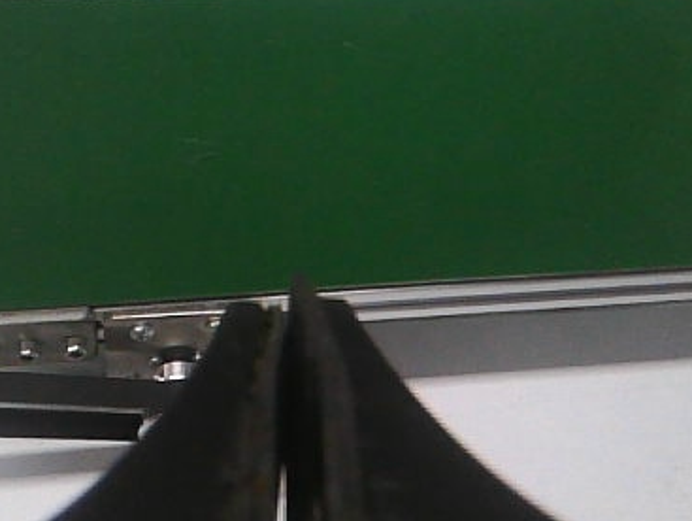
The camera sees the belt at (340,133) at a depth of 35.1 cm.
The camera sees the spot at pixel (500,197) at a depth of 34.4 cm.
The camera sees the spot at pixel (651,259) at a depth of 33.7 cm.
The camera sees the spot at pixel (543,59) at a depth of 38.7 cm.
The camera sees the spot at pixel (679,185) at a depth of 35.7 cm.
The camera sees the spot at pixel (553,2) at a depth of 40.6 cm.
Between the spot at pixel (570,84) and the spot at pixel (180,272), the one lying at greater depth is the spot at pixel (570,84).
The 3D distance between the spot at pixel (500,197) and the belt at (340,133) comes to 6.4 cm.
